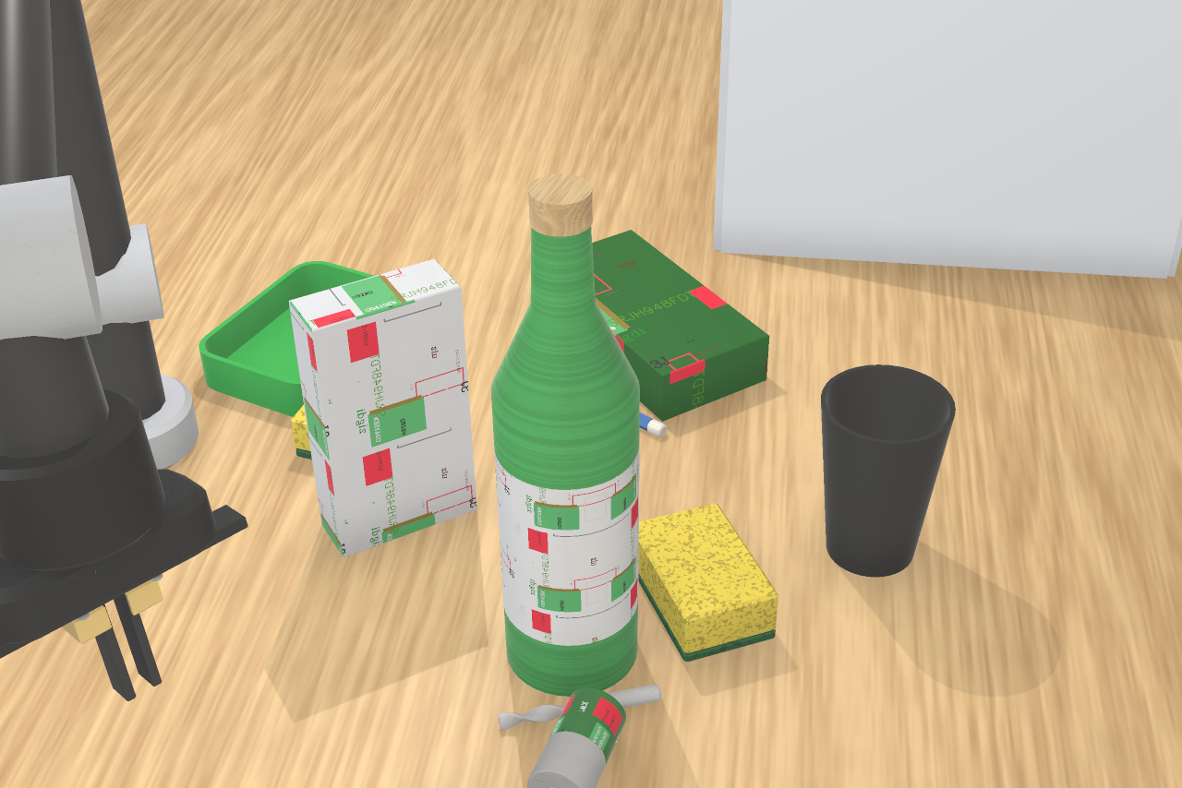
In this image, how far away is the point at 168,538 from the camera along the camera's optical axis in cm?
65.5

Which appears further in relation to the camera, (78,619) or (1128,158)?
(1128,158)

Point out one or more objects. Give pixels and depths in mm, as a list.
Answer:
- sponge (705, 582): 909 mm

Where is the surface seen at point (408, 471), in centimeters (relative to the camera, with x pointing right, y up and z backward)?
(-11.2, -4.7, -97.1)

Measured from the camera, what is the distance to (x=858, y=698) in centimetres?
88.3

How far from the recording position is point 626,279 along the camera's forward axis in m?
1.17

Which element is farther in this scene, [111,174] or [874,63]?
[874,63]

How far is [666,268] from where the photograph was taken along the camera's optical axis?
117.9 cm

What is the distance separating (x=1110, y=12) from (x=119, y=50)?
38.61 inches

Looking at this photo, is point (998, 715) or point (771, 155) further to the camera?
point (771, 155)

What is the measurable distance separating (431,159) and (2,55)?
0.77m

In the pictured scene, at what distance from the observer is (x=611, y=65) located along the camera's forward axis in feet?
5.13

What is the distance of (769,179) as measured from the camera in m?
1.23

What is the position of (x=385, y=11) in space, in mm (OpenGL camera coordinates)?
(-218, 407, -1680)

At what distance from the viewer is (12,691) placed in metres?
0.89

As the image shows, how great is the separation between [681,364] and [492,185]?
1.189 feet

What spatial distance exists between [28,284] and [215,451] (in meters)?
0.51

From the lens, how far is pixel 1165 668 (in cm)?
89.9
